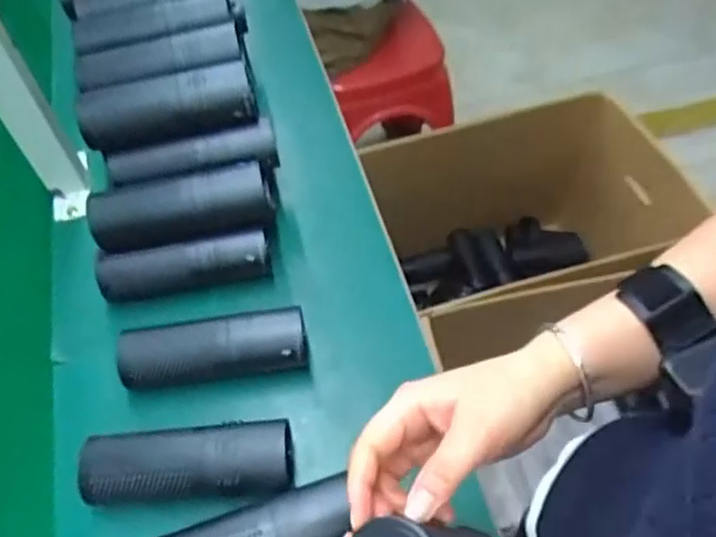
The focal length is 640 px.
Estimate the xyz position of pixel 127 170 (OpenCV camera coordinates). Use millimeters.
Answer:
(-226, -96, 631)

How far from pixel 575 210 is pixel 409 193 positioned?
36.4 centimetres

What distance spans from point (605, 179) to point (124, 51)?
3.221 ft

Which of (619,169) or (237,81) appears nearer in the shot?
(237,81)

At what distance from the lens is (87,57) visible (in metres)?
0.66

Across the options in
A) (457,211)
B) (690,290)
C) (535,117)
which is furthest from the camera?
(457,211)

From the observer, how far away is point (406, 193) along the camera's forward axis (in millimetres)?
1384

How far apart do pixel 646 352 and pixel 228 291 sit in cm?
39.5

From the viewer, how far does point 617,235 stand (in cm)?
142.1

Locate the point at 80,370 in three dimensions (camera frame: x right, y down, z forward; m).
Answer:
(-0.259, 0.095, 0.599)

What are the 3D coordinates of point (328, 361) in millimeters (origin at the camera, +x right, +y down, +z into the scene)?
(-27, 86, 598)

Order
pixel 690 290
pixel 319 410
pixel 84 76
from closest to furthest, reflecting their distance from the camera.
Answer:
pixel 690 290 → pixel 319 410 → pixel 84 76

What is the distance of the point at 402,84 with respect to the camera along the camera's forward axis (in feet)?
4.39

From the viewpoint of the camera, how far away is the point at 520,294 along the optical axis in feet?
3.26

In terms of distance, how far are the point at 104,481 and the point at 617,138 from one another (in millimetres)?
1079

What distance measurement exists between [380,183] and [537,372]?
3.366 ft

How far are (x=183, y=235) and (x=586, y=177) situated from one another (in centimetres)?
94.6

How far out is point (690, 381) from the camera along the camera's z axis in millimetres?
332

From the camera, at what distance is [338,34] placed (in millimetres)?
1204

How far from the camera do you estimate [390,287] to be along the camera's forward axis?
0.68 m

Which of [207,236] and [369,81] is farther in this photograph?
[369,81]

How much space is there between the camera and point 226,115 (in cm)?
62.2

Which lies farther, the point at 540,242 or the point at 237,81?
the point at 540,242
